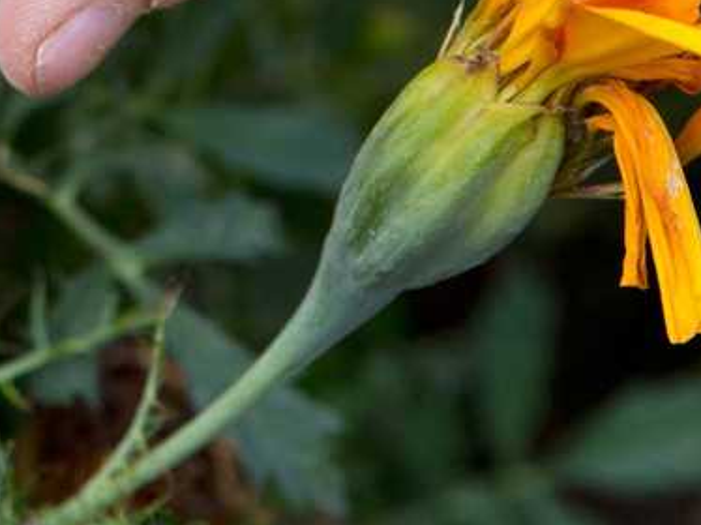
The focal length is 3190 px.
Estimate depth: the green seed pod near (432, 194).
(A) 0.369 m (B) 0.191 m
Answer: (B)
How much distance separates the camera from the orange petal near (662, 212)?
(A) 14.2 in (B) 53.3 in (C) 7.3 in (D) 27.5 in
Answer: (C)
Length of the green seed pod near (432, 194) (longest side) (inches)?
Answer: 0.8 in.
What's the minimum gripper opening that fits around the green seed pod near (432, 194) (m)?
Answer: 0.010 m.
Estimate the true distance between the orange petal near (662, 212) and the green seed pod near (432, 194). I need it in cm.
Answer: 1.4 cm.
